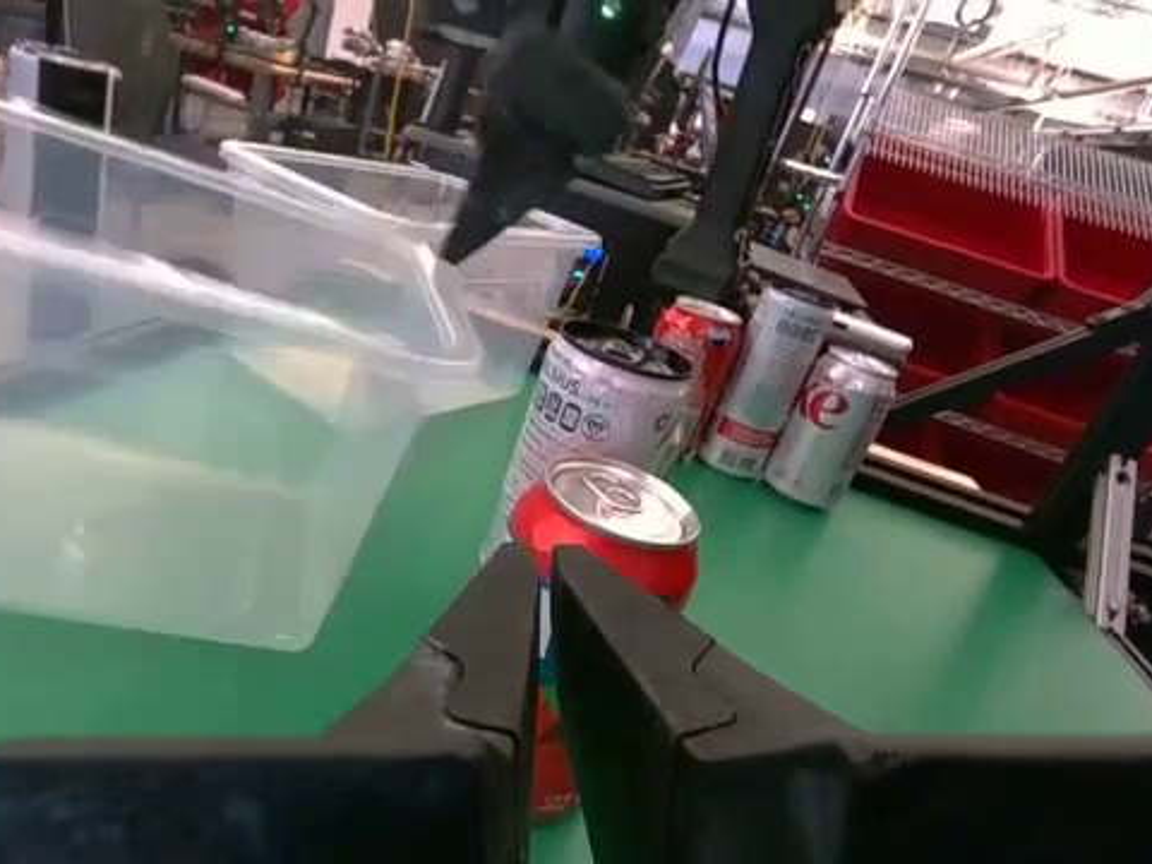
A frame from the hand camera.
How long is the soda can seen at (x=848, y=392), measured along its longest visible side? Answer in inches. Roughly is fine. 5 inches
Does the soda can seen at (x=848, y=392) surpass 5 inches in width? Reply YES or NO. NO
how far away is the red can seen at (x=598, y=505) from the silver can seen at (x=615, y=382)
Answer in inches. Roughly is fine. 2 inches
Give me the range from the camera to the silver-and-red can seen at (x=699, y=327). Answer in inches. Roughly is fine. 23 inches
